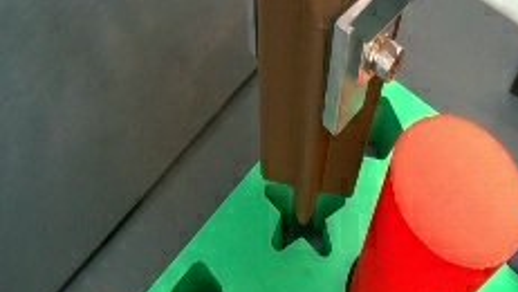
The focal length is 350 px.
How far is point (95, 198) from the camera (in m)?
0.27
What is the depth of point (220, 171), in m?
0.31
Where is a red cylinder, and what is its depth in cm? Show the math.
Pixel: (451, 210)
Endpoints: (373, 220), (500, 264)
Size in the image = √((500 - 373)² + (264 - 220)²) = 134 px
Actual size ≈ 4.8 cm
Distance from the camera = focal length × actual size / size in the image = 350 × 4.8 / 134 = 12.5 cm
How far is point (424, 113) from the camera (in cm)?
27.5
